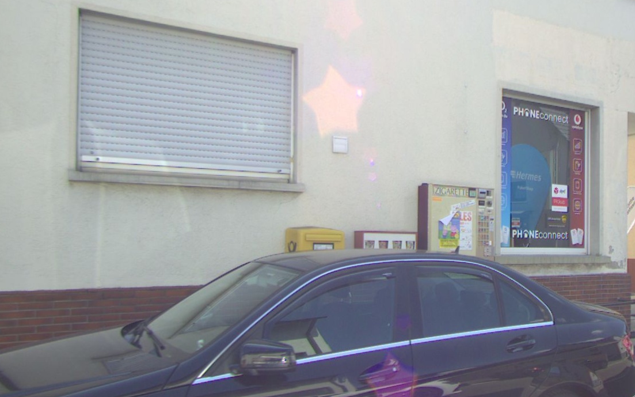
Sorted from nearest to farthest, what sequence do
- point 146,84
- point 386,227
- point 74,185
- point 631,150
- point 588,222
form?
point 74,185
point 146,84
point 386,227
point 588,222
point 631,150

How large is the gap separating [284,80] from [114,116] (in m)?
1.66

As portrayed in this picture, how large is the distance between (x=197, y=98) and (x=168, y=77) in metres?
0.31

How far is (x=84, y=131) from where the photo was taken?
527 centimetres

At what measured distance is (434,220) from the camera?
243 inches

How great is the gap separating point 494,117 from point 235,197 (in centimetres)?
339

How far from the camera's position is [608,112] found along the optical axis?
25.6 ft

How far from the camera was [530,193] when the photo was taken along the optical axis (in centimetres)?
781

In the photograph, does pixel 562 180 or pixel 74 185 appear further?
pixel 562 180

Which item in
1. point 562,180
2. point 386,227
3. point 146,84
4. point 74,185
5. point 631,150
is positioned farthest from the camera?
point 631,150

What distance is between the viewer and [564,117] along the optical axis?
7.74 metres

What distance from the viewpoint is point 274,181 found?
5.74 meters

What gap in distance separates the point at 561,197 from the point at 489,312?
5.14 m

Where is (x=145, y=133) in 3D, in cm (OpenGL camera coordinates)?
(-156, 56, -547)

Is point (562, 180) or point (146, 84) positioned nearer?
point (146, 84)

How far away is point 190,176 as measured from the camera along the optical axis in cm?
543

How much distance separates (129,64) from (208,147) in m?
0.97

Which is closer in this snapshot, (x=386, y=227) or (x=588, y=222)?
(x=386, y=227)

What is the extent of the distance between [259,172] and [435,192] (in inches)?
76.1

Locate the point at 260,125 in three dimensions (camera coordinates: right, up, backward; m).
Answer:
(-0.56, 0.69, -5.87)

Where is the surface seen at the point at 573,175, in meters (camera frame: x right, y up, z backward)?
(3.67, 0.32, -7.77)

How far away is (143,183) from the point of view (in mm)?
5326

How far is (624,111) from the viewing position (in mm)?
8170
